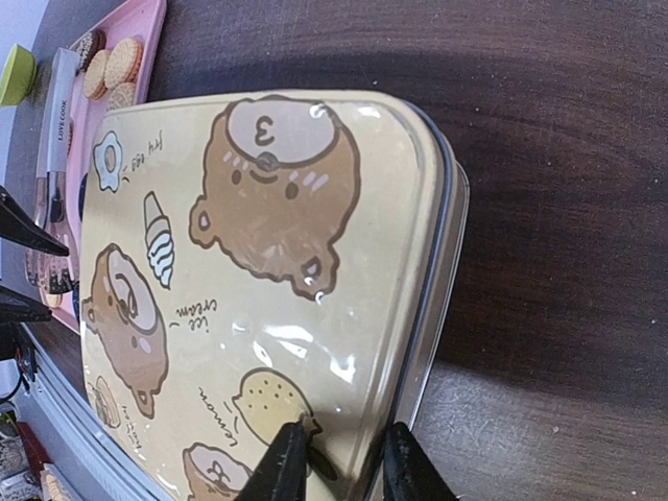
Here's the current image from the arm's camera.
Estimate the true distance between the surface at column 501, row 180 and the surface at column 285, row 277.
9.1 cm
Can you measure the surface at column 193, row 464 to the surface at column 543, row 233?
17.2 cm
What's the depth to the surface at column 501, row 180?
12.7 cm
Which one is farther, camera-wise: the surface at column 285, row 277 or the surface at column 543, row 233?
the surface at column 543, row 233
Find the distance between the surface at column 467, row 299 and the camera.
13.4 cm
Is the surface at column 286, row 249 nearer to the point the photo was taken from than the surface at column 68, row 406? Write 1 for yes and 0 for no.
1
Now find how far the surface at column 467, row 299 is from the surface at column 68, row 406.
47.2 cm
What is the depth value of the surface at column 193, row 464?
12.3 cm
